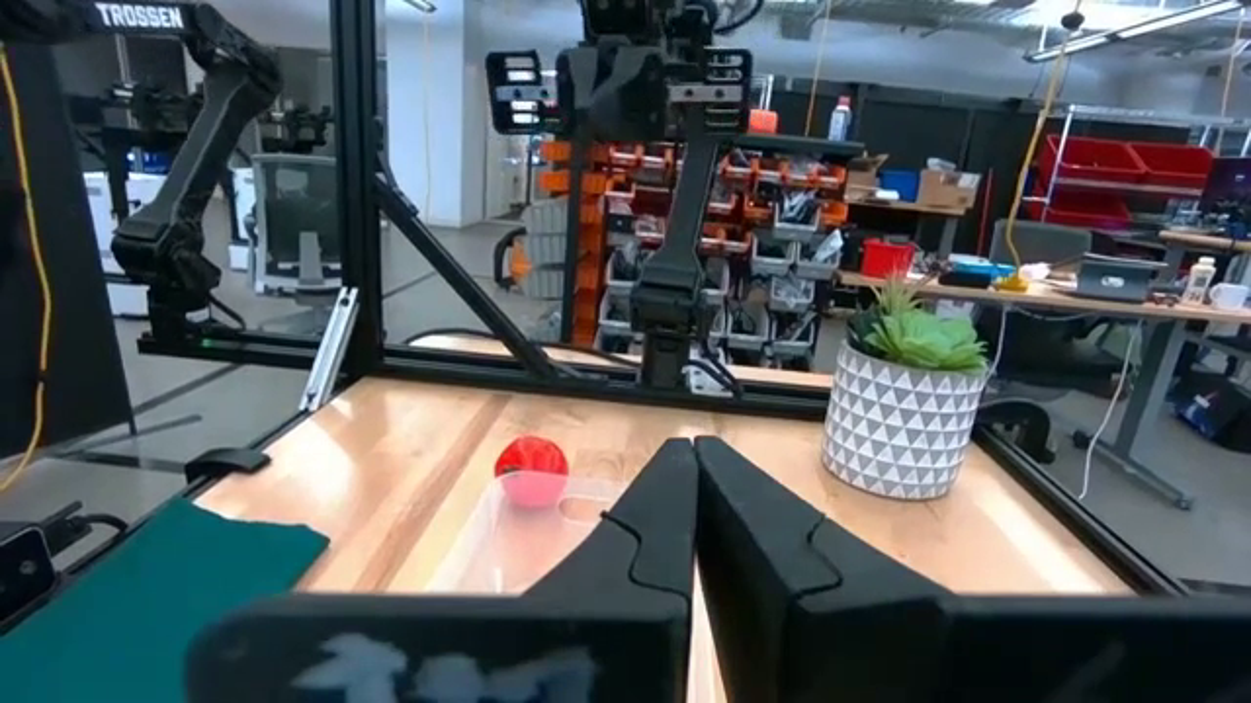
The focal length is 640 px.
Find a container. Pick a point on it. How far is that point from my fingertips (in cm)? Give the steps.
Where the fingertips would meet: pixel (690, 464), depth: about 10.9 cm
Container: pixel (880, 250), depth: about 227.6 cm
Ahead = object depth - fingertip depth = 227.6 - 10.9 = 216.7 cm
Right of the fingertips: about 89.4 cm
Down from the fingertips: about -39.8 cm
Total distance = sqrt(ahead^2 + right^2 + down^2) = sqrt(216.7^2 + 89.4^2 + (-39.8)^2) = 237.8 cm
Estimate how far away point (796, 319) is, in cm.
238.7
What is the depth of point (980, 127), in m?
3.694
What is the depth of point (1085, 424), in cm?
309.3
